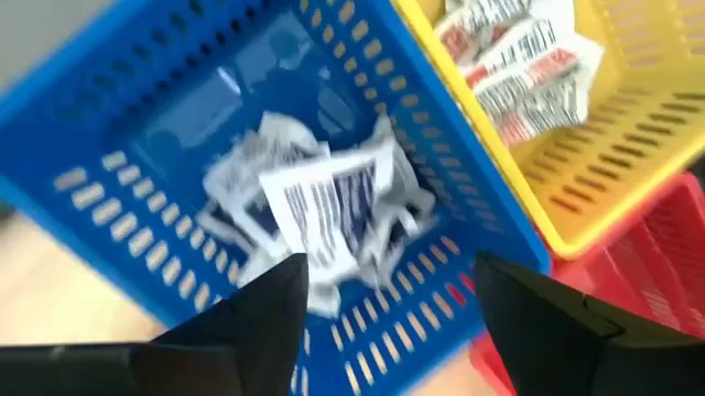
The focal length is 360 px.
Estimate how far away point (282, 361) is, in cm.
8.1
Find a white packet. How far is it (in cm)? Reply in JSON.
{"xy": [324, 193], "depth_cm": 12.7}
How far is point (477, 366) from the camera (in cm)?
13.6
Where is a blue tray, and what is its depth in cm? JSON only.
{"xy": [130, 110], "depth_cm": 12.7}
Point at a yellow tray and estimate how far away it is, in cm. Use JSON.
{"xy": [584, 172], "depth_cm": 15.1}
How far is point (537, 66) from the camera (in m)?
0.147
